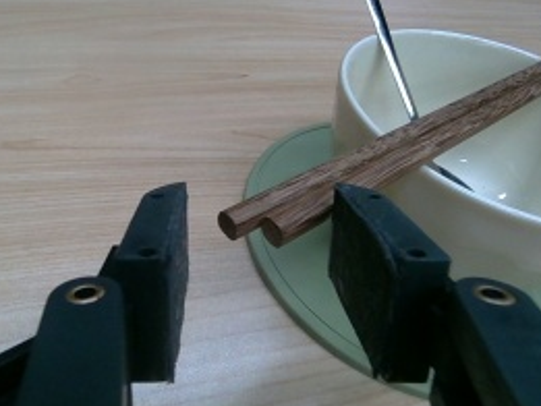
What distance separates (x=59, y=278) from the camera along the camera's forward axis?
16.2cm

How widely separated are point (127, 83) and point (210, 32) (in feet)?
0.306

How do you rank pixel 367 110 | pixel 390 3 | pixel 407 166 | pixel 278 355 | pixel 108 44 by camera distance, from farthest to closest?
1. pixel 390 3
2. pixel 108 44
3. pixel 367 110
4. pixel 278 355
5. pixel 407 166

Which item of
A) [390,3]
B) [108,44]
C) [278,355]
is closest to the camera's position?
[278,355]

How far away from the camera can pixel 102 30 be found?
0.295 metres

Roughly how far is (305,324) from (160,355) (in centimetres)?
10.1

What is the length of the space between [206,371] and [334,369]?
0.046m

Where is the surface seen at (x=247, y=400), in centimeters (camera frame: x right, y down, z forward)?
(-0.8, 6.5, 14.9)

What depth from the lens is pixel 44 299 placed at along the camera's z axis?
15.5 cm

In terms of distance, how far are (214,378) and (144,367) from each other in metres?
0.081

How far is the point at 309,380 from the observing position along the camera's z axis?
0.521 feet

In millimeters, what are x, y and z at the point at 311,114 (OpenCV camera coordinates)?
(24, -53, 274)

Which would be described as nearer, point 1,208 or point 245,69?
point 1,208

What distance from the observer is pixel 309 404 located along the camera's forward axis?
0.153m

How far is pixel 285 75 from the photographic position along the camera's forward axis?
30.0 centimetres

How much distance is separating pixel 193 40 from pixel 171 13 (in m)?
0.043

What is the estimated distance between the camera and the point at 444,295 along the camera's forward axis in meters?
0.075

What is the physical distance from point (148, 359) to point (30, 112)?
19.4 cm

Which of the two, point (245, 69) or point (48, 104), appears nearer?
point (48, 104)

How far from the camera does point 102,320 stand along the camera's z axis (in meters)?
0.060

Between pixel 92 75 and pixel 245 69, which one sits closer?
pixel 92 75

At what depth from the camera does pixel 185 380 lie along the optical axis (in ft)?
0.485

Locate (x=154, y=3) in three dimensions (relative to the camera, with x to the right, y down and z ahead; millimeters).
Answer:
(-91, -156, 339)
